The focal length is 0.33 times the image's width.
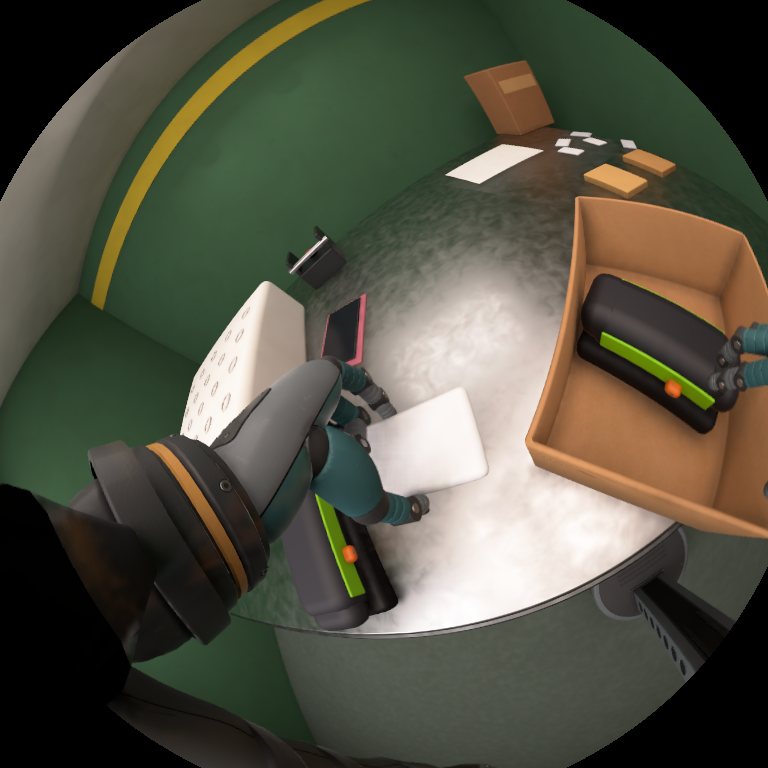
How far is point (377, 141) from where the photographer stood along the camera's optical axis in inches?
54.11

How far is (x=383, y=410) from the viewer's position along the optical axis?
20.2 cm

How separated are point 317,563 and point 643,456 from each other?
678 millimetres

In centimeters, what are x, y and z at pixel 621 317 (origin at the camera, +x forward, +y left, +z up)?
(28.4, -39.3, 11.0)

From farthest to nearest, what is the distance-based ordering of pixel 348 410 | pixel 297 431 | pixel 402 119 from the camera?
pixel 402 119 > pixel 348 410 > pixel 297 431

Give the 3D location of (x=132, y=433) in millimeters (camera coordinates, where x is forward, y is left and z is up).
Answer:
(1456, 2227, -438)

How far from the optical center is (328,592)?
38.6 cm

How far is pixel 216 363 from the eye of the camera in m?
1.025

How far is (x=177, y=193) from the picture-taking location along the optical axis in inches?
45.93

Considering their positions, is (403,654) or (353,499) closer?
(353,499)

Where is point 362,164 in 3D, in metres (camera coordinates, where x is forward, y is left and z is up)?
(1.515, 0.172, 1.754)

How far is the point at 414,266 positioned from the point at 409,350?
390 millimetres

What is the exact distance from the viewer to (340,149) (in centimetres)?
137.4

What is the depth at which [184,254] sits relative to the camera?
1590 mm

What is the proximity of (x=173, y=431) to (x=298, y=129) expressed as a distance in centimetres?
283.1

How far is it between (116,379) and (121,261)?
1137 mm

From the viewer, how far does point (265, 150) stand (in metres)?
1.209

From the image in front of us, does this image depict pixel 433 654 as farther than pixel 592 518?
Yes

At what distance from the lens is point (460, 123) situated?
129.1cm

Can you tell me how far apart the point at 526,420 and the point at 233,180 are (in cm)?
237.6

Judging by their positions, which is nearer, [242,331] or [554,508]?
[554,508]

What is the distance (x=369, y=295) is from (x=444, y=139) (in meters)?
1.840

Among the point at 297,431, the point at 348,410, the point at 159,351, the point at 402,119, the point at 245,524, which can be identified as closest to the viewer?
the point at 245,524
